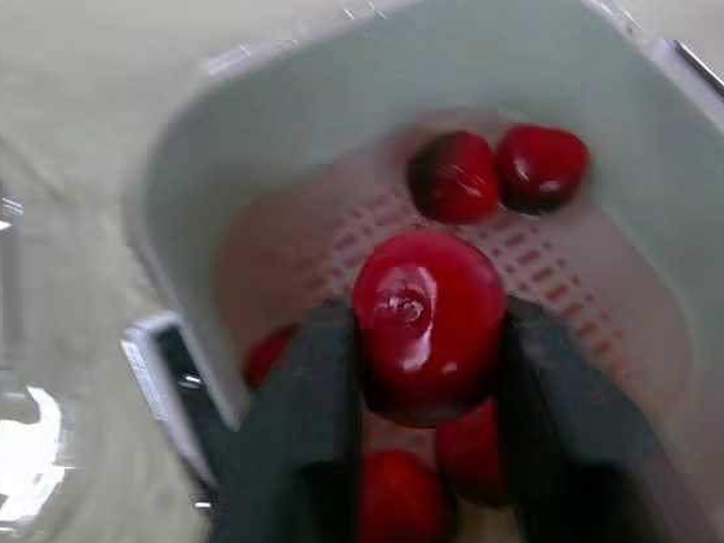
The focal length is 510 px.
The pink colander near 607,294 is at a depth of 173 mm.
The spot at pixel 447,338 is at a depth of 79 mm.
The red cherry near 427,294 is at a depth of 81 mm.
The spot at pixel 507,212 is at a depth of 181 mm.
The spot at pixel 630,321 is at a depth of 170 mm.
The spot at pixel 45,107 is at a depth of 216 mm.
